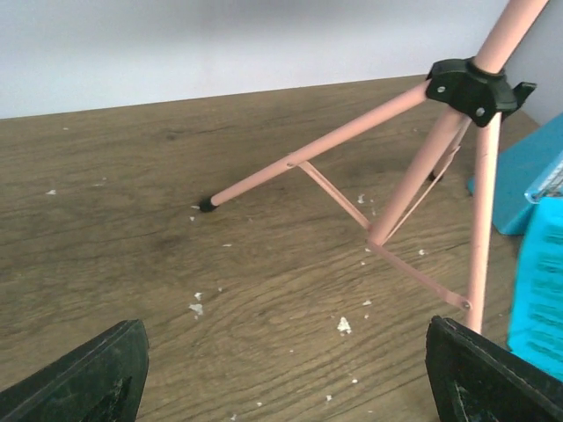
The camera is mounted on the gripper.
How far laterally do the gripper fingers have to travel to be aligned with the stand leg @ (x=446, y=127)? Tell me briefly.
Roughly 0.127 m right for the stand leg @ (x=446, y=127).
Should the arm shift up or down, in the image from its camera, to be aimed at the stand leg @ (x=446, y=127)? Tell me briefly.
Up, toward the stand leg @ (x=446, y=127).
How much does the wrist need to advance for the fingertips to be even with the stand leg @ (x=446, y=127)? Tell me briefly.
Something like 0.203 m.
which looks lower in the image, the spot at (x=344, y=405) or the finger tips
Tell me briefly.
In the image, the spot at (x=344, y=405) appears lower than the finger tips.
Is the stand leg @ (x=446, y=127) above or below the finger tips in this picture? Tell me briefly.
In the picture, the stand leg @ (x=446, y=127) is above the finger tips.
